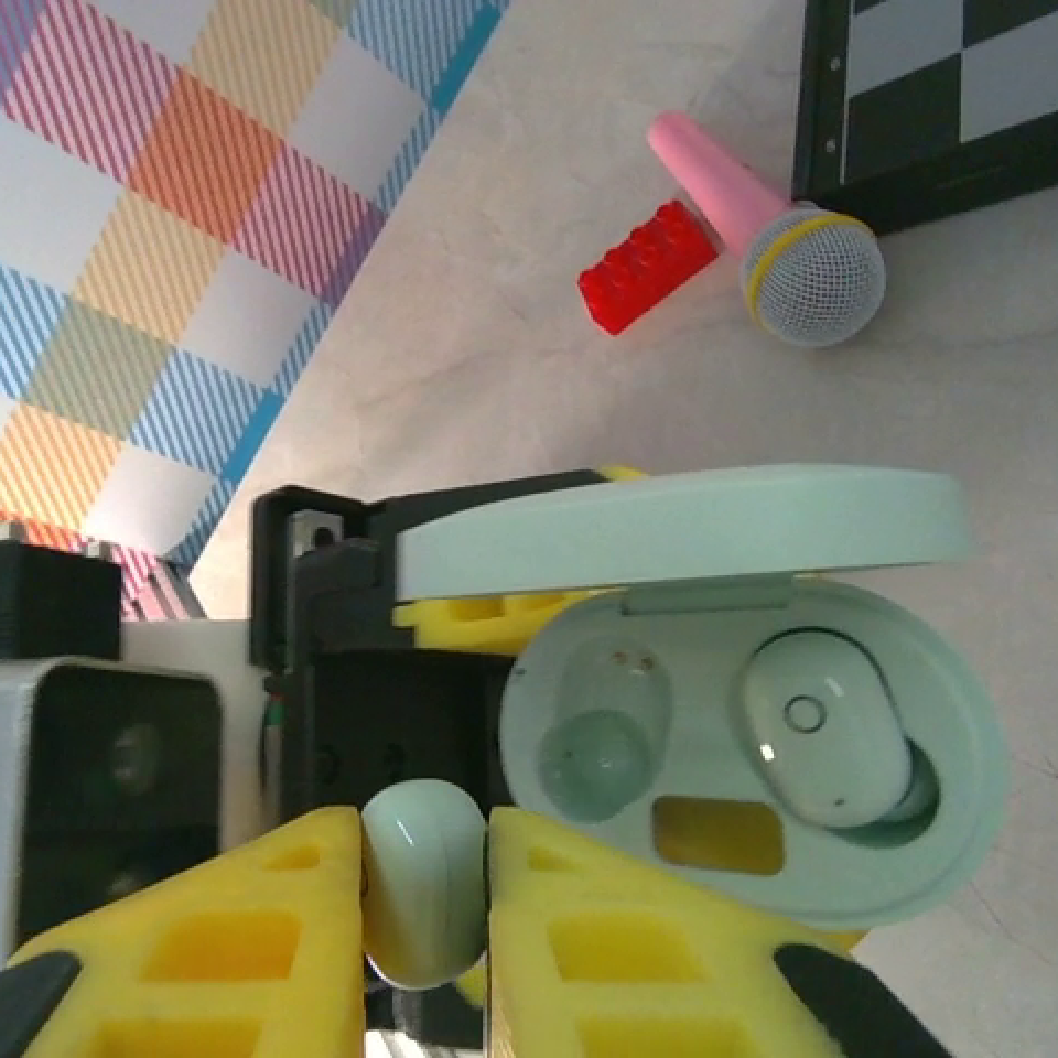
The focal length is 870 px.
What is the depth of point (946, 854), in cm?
9.0
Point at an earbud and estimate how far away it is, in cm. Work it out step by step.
Pixel: (424, 827)
Edges: (424, 781), (424, 988)
Span in the image = 988 − 781 = 207 px
Real span ≈ 2.0 cm
Depth = focal length × real span / span in the image = 870 × 2.0 / 207 = 8.4 cm
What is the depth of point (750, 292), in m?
0.346
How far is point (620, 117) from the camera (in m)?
0.495
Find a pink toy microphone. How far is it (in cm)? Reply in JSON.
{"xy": [814, 270], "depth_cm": 32.9}
